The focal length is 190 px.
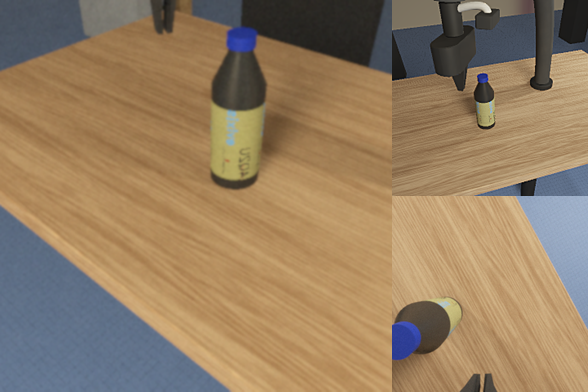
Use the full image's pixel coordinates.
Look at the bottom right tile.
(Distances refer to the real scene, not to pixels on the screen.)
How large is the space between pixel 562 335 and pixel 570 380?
3.29 inches

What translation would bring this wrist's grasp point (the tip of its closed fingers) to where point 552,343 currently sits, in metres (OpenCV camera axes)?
(0.120, 0.015, 0.176)

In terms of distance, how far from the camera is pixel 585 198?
1202mm

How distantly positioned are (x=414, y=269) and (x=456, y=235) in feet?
0.31

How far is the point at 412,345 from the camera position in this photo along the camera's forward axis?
6.22 inches

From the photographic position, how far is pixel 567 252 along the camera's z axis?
1.21m

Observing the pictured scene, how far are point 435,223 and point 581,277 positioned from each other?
112.9 centimetres

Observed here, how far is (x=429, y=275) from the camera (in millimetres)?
332

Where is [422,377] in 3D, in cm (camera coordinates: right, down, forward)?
(-12.1, 14.9, 33.8)

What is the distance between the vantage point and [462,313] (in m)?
0.33

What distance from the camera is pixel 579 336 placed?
33.7 centimetres

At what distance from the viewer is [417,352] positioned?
0.20 meters

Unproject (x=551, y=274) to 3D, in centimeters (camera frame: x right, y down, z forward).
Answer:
(11.1, -3.5, 33.3)

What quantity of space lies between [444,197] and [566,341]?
1.095ft

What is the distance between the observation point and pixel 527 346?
33.7 centimetres

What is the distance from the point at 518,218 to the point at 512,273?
9.7 cm

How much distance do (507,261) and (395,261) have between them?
197 millimetres

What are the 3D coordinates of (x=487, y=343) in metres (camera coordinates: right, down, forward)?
(-0.004, 0.088, 0.337)

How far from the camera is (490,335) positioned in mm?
336
